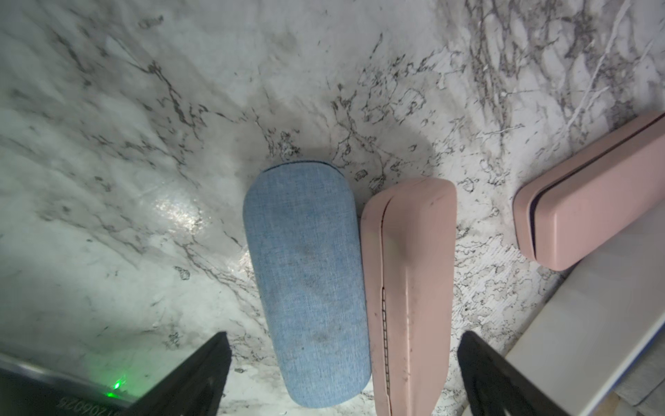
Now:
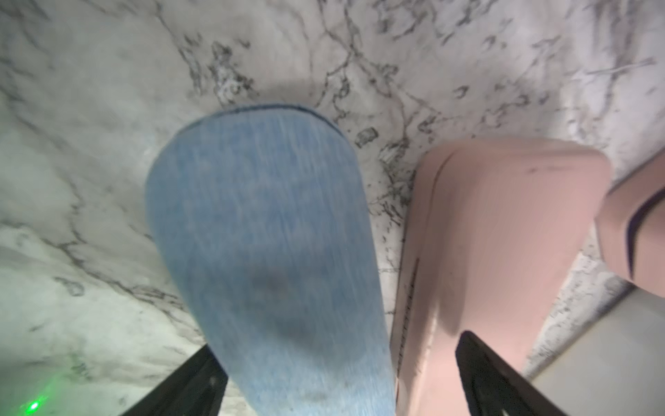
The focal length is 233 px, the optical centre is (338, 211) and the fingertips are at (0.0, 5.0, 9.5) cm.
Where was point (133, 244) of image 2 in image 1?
[223, 244]
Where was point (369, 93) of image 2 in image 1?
[361, 151]
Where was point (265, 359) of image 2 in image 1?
[292, 303]
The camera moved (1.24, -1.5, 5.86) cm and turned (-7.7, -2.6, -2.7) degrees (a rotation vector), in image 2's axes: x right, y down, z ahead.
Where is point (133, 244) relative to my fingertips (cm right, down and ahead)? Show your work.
In image 1: (223, 244)
Lens distortion: small
Without the rotation = (223, 244) rotated by (7.7, 2.6, 2.7) degrees = (236, 207)
Shift in x = 236 - 133 = 103 px
Pixels from centre = 236 - 338 = -102 px
Depth = (focal length * move right - pixels from centre * move ahead) / shift = (233 * 1.24 - (-102) * 5.86) / 103 = (288.92 - (-597.72)) / 103 = 886.64 / 103 = 8.6 cm
Right of the camera = (x - centre x) * depth / focal length = (133 - 338) * 8.6 / 233 = -7.6 cm
Down from the camera = (y - centre y) * depth / focal length = (244 - 211) * 8.6 / 233 = 1.2 cm
Offset = (right, down, depth) - fingertips = (-7.6, 1.2, 8.6) - (0.0, 5.0, 9.5) = (-7.6, -3.8, -0.9) cm
Between the fingers? no
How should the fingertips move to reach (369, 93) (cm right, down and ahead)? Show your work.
In image 1: (361, 151)
Lens distortion: small
Without the rotation = (361, 151) rotated by (7.7, 2.6, 2.7) degrees = (377, 117)
Shift in y = 117 - 93 = 24 px
Pixels from centre = 117 - 211 = -94 px
Depth = (focal length * move down - pixels from centre * move ahead) / shift = (233 * (-1.5) - (-94) * 5.86) / 24 = (-349.5 - (-550.84)) / 24 = 201.34 / 24 = 8.4 cm
Right of the camera: about 1.1 cm
Down from the camera: about -4.0 cm
Offset = (right, down, depth) - fingertips = (1.1, -4.0, 8.4) - (0.0, 5.0, 9.5) = (1.1, -9.0, -1.1) cm
Between the fingers? no
